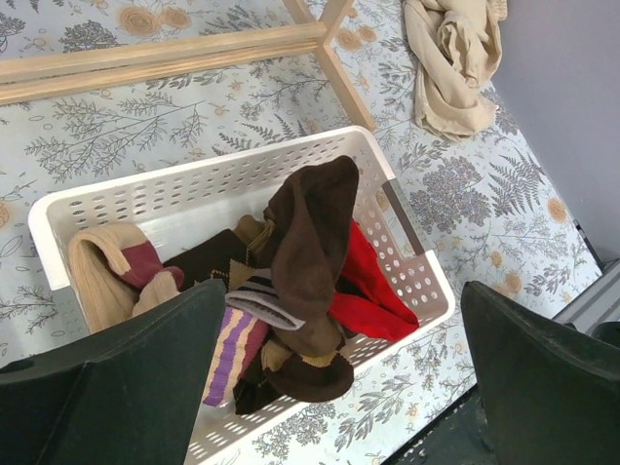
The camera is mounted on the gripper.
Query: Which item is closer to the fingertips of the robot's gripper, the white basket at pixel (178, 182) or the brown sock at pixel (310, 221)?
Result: brown sock
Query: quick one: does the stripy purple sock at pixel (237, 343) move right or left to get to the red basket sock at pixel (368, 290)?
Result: right
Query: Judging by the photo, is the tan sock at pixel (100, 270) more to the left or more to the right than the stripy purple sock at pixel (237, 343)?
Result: left
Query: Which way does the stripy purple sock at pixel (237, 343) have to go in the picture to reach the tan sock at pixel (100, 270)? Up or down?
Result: up
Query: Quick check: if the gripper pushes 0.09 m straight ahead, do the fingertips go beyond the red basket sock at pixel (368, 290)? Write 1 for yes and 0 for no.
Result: 0
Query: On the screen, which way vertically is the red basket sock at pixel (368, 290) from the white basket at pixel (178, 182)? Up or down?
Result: down
